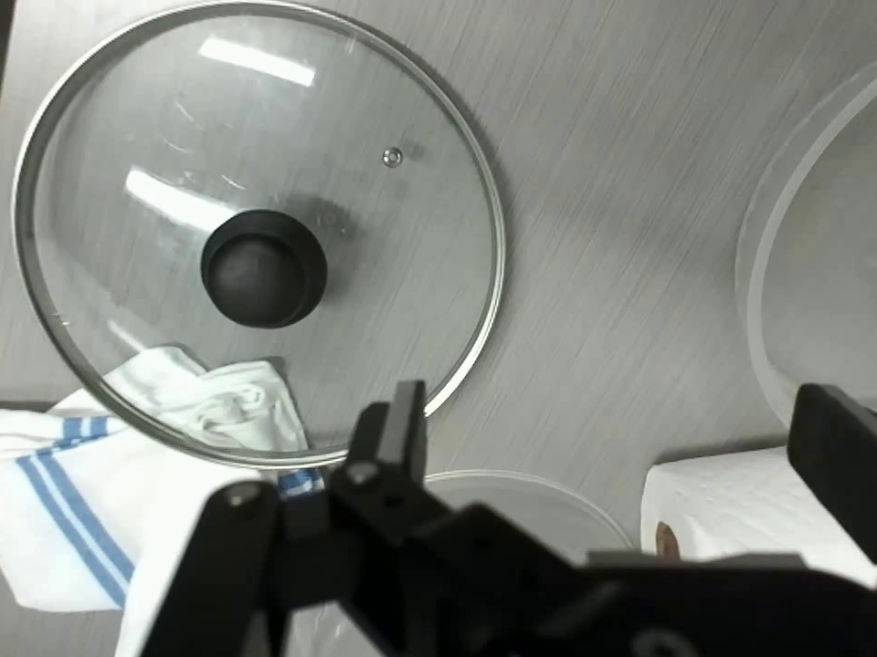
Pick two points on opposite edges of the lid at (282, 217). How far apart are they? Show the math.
True size ≈ 24.7 cm
Opposite edges: (50, 337), (466, 123)
Apparent size = sqrt((466 - 50)^2 + (337 - 123)^2) = 468 px
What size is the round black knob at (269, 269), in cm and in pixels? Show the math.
True size ≈ 5.4 cm
Opposite edges: (201, 269), (326, 269)
Apparent size = 326 - 201 = 125 px
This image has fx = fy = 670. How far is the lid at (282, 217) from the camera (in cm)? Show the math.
Distance from the camera = focal length * true size / apparent size = 670 * 24.7 / 468 = 35.4 cm
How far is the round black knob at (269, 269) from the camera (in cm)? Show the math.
Distance from the camera = focal length * true size / apparent size = 670 * 5.4 / 125 = 28.9 cm
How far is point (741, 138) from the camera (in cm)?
34.7
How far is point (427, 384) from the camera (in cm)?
39.6
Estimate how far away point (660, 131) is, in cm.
34.3
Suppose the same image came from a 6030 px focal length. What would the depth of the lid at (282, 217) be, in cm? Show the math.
Distance from the camera = focal length * true size / apparent size = 6030 * 24.7 / 468 = 318.2 cm
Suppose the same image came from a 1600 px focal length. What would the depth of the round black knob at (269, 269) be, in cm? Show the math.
Distance from the camera = focal length * true size / apparent size = 1600 * 5.4 / 125 = 69.1 cm
